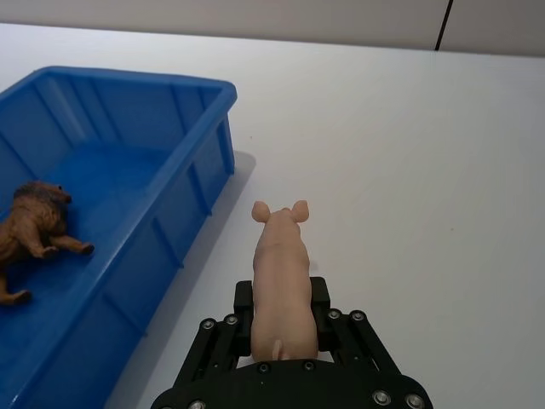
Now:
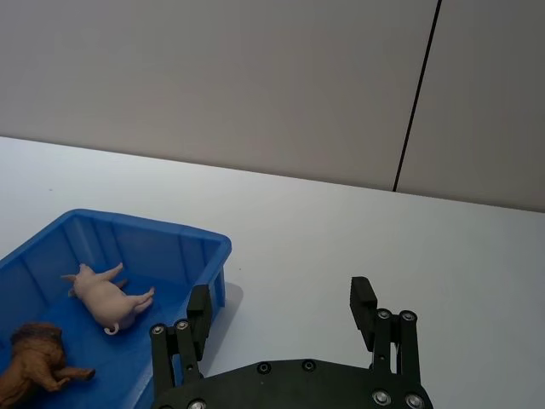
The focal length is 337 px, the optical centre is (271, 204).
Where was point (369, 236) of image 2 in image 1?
[404, 98]
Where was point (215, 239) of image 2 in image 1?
[215, 85]
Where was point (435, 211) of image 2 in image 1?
[488, 69]
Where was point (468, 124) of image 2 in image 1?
out of view
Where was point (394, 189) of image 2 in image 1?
[437, 48]
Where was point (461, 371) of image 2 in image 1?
[519, 232]
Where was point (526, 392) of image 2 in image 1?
out of view
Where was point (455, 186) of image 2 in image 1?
[517, 36]
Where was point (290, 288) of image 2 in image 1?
[310, 154]
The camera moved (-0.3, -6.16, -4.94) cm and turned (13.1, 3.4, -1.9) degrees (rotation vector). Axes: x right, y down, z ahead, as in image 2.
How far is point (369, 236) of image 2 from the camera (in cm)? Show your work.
In image 1: (404, 98)
Lens distortion: small
Corrected for the turn = (404, 98) rotated by (-13.1, -3.4, 1.9) degrees = (378, 183)
Disparity in y = 183 − 236 = -53 px
Pixels from centre = 183 − 204 = -21 px
Depth = (focal length × move down − pixels from centre × move ahead) ÷ disparity = (337 × (-6.16) − (-21) × (-4.94)) ÷ (-53) = (-2075.92 − 103.74) ÷ (-53) = -2179.66 ÷ (-53) = 41.1 cm
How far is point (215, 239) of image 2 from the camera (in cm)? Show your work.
In image 1: (215, 85)
Lens distortion: small
Corrected for the turn = (215, 85) rotated by (-13.1, -3.4, 1.9) degrees = (200, 164)
Disparity in y = 164 − 239 = -75 px
Pixels from centre = 164 − 204 = -40 px
Depth = (focal length × move down − pixels from centre × move ahead) ÷ disparity = (337 × (-6.16) − (-40) × (-4.94)) ÷ (-75) = (-2075.92 − 197.6) ÷ (-75) = -2273.52 ÷ (-75) = 30.3 cm
